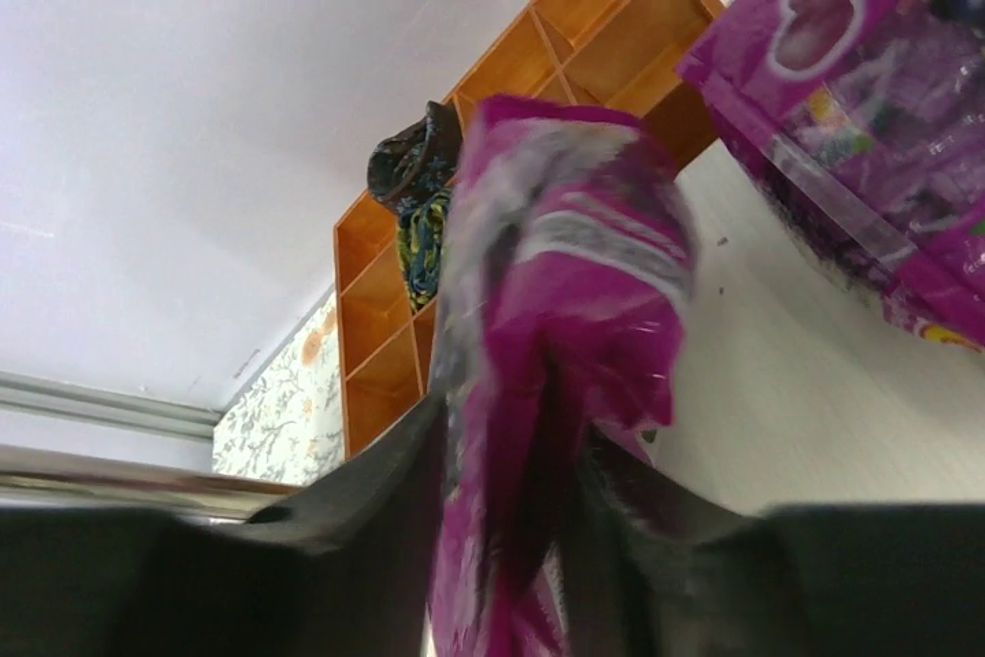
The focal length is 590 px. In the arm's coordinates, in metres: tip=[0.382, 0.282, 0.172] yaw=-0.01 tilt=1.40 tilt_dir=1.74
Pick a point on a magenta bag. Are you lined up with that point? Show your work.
Magenta bag: at (562, 297)
Where the gripper would land if it went straight down: (697, 470)
Gap right in the picture ≈ 0.039 m, ignoring height (the point only appears left of the landing spot because of the viewpoint)
Gap up in the picture ≈ 0.009 m
Picture right, in the arm's axes = (cos(yaw), sin(yaw)) = (cos(-0.01), sin(-0.01)) = (1.000, -0.010)
Picture up, in the arm's axes = (-sin(yaw), cos(yaw)) = (0.010, 1.000)
Move = gap right × picture right + gap up × picture up = 0.039 × (1.000, -0.010) + 0.009 × (0.010, 1.000) = (0.039, 0.009) m
Goal = tip + move = (0.382, 0.282) + (0.039, 0.009) = (0.421, 0.291) m
Length of the move = √(0.039² + 0.009²) = 0.040 m
Lined up (within 0.02 m)? 0.040 ≥ 0.02, so no
